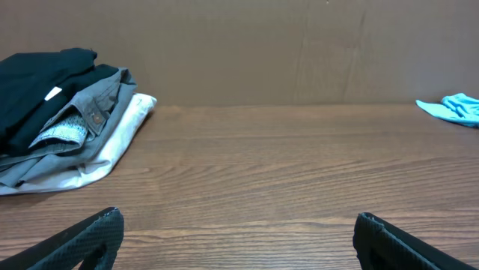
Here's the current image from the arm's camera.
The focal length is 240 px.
Input: how far is the black garment at x=77, y=82 off the gripper centerline, left or right, in centimetres? Just the number. Use signs: + is right.
Output: -24.9
Input: Distance, please: fingertips to the small white label at x=57, y=89. Use centimetres. Just the number.
Output: 37.3
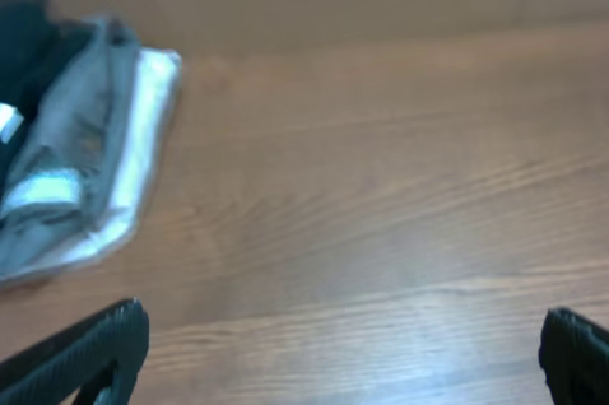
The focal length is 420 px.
Input: how far is the black garment at x=7, y=50 off the gripper centerline, left or right, in centimetres? Just the number. Use signs: + is right.
Output: -28.2
